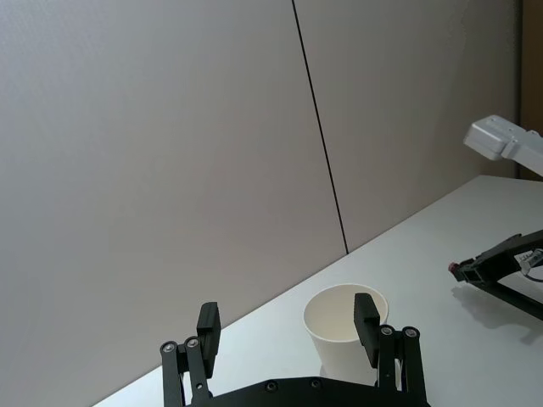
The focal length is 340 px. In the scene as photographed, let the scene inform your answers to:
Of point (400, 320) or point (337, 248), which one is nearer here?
point (400, 320)

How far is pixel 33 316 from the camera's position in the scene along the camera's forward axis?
0.40 meters

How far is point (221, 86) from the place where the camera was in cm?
46.6

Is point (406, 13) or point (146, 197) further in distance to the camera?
point (406, 13)

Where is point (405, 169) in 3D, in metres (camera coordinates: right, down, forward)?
(0.269, -0.060, 0.675)

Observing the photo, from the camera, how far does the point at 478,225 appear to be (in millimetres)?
622

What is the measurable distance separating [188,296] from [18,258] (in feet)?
0.72

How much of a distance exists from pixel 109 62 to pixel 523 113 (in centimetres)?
88.4

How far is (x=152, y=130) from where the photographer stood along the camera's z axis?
432 mm

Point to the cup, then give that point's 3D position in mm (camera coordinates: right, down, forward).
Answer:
(336,327), at (73, 150, 386)

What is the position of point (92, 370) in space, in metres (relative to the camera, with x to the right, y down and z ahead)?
(-0.244, 0.232, 0.447)

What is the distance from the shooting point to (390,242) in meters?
0.64

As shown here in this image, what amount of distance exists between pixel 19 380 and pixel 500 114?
100.8cm

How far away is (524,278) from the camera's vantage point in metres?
0.47

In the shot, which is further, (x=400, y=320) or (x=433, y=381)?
(x=400, y=320)

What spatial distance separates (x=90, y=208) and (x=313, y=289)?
0.36 m

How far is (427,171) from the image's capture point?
70.7 centimetres

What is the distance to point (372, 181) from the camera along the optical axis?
63.8 cm
